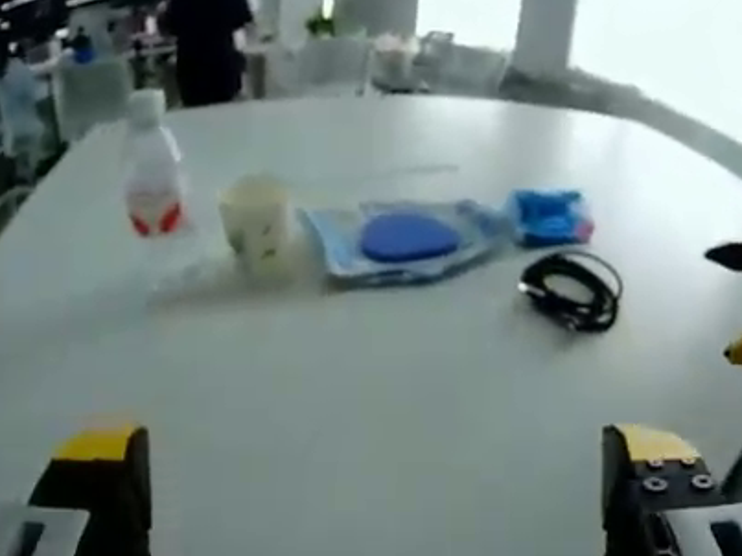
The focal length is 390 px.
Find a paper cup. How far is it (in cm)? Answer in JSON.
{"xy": [253, 210], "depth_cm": 28.9}
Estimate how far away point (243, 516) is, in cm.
17.2
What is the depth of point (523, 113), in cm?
114.5
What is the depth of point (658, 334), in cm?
31.3
